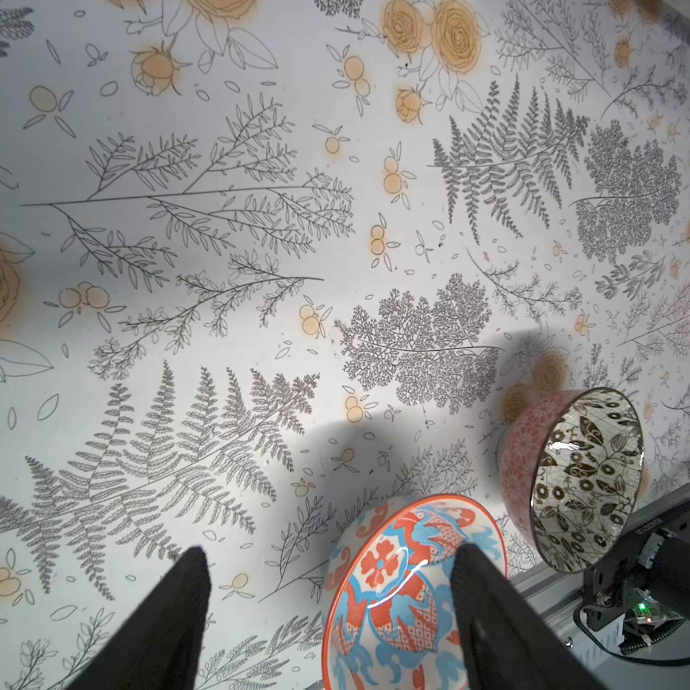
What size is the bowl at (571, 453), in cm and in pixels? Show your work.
Real size ≈ 12.0 cm
Edges: (565, 391), (581, 570)
Size in the image = √((581 − 565)² + (570 − 391)²) = 180 px
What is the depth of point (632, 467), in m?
0.283
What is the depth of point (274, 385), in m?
0.216
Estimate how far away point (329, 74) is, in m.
0.211
